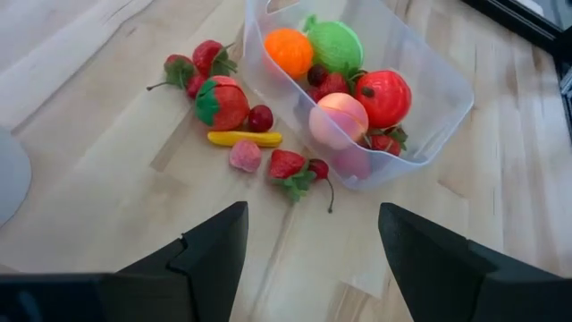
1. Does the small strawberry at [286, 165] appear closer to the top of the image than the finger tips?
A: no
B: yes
B
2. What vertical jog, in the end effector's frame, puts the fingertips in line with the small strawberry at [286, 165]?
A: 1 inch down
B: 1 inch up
A
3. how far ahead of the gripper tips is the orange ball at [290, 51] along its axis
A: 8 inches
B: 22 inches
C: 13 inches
A
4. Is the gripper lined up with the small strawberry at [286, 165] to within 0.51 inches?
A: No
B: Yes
A
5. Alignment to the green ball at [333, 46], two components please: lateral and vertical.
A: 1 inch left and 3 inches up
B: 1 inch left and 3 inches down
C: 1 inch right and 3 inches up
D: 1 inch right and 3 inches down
C
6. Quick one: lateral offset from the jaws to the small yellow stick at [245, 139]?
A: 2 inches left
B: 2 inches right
A
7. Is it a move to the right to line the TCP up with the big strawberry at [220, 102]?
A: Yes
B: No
B
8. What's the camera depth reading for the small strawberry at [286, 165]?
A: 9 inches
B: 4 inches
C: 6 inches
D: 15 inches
A
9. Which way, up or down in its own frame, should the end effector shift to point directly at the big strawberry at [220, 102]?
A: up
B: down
A
